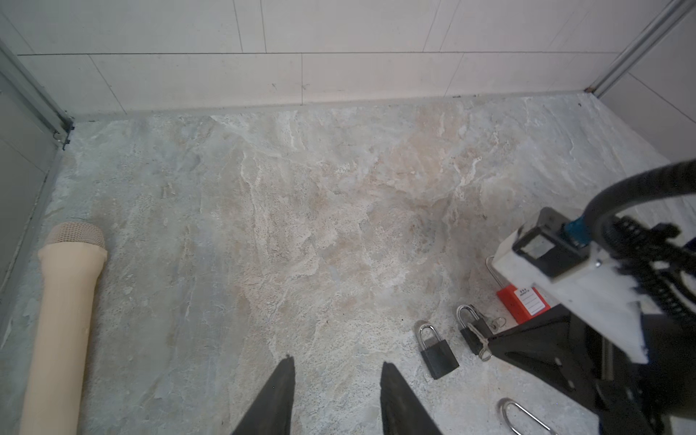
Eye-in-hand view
Input: An arrow drawn on the photo from the beige cylinder @ x=63, y=308 to the padlocks @ x=439, y=355 points which way horizontally, left or right?
Output: right
Input: Would light from a torch held at the padlocks @ x=439, y=355 have to travel left or right across the picture to reach the beige cylinder @ x=63, y=308?
Output: left
